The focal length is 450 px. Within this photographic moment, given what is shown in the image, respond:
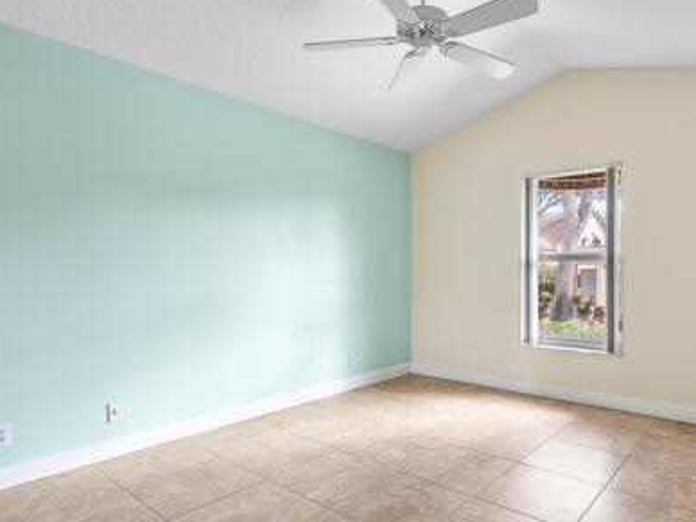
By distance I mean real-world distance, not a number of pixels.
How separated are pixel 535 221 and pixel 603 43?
1.62 meters

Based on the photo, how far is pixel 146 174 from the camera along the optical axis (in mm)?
3392

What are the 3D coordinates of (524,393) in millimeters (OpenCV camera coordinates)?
(1697, 1262, 3962)

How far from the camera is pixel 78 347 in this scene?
3.09 m

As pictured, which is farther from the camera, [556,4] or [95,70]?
[95,70]

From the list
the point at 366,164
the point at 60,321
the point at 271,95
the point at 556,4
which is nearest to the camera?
the point at 556,4

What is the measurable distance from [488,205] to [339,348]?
6.71 feet

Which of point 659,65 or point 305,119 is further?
point 305,119

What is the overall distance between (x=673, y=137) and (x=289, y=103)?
303 cm

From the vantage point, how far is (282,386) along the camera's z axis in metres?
4.03

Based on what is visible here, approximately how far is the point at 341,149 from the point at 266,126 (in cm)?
81

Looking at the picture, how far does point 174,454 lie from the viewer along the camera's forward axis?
124 inches

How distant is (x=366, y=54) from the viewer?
3.30 m

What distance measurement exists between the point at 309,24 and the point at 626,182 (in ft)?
8.53

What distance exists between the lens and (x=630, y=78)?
332 centimetres

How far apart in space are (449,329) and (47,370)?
129 inches

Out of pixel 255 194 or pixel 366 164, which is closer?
pixel 255 194

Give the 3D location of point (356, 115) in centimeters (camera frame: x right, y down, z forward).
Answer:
(13, -129, 418)

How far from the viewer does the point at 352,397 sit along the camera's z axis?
4234mm

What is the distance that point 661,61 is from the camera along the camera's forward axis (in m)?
2.99

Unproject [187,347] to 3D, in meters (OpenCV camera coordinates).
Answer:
(-1.10, 0.64, 3.52)

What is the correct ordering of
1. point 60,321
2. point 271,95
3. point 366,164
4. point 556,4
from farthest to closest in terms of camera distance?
point 366,164, point 271,95, point 60,321, point 556,4

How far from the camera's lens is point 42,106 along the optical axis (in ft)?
9.99
